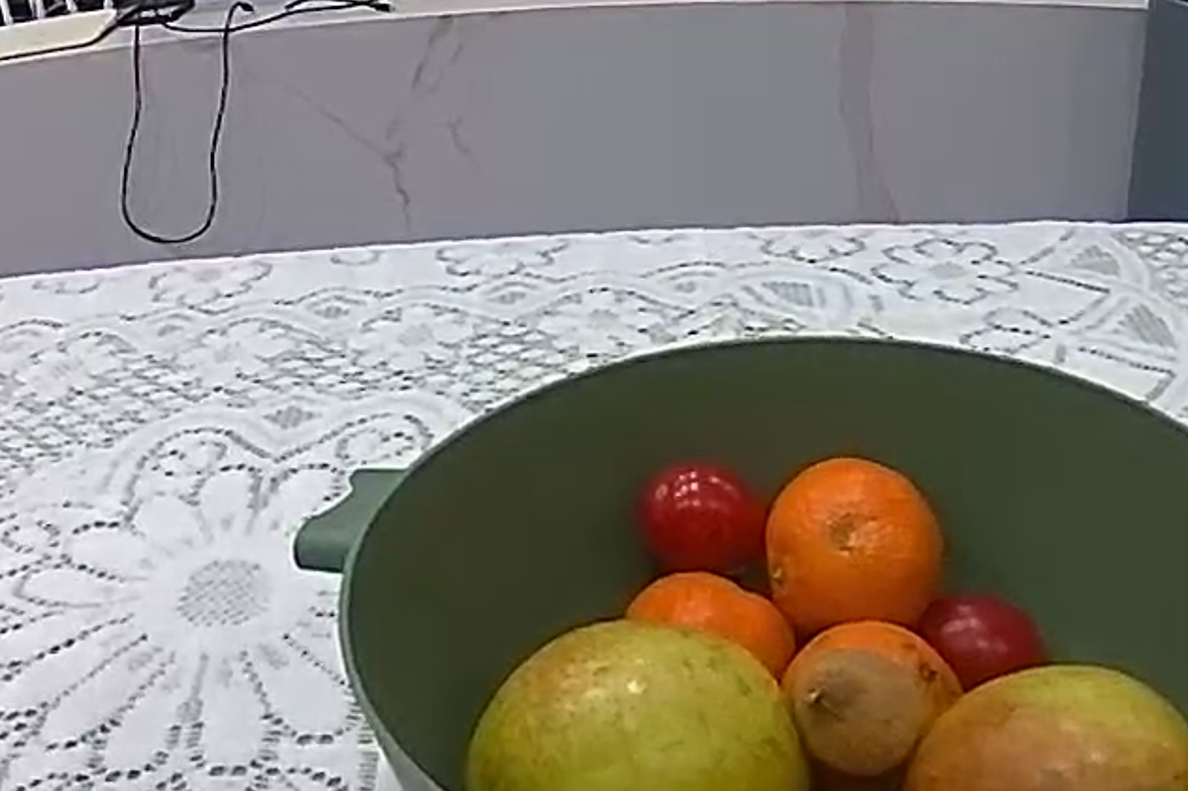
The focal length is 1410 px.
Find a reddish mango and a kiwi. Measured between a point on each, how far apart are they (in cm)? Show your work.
Reddish mango: pixel (1055, 776), depth: about 25.5 cm
Kiwi: pixel (852, 716), depth: about 28.3 cm
Offset across the image: about 3.8 cm
Depth offset = 28.3 - 25.5 = 2.8 cm
Straight-line distance = sqrt(offset across the image^2 + depth offset^2) = sqrt(3.8^2 + 2.8^2) = 4.7 cm
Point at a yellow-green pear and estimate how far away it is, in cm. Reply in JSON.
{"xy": [636, 758], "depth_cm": 26.4}
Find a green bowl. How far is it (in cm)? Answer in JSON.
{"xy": [1130, 463], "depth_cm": 33.0}
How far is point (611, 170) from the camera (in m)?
1.636
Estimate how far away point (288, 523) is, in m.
0.429
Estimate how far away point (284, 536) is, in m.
0.421
